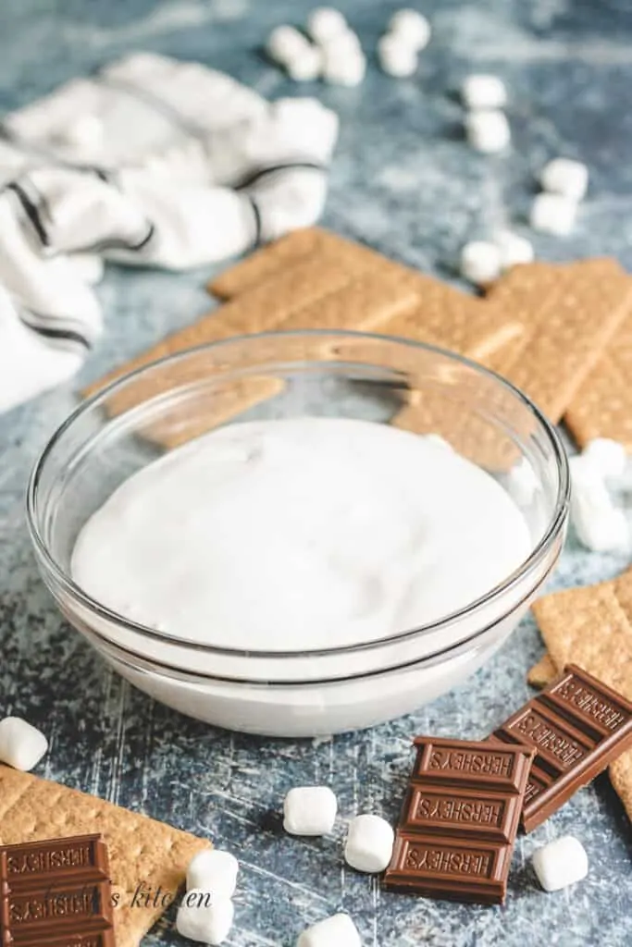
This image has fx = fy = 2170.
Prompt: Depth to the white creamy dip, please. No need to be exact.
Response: 68 centimetres

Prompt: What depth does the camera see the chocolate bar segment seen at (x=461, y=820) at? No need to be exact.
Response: 64 centimetres

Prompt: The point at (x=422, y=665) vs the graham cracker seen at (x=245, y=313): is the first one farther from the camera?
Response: no

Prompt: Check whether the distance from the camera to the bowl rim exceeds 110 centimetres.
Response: no

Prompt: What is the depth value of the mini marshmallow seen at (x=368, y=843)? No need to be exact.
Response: 64 centimetres

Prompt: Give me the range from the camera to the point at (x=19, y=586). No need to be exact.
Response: 76 centimetres

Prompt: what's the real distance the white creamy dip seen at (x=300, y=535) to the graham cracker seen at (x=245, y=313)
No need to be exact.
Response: 21 centimetres

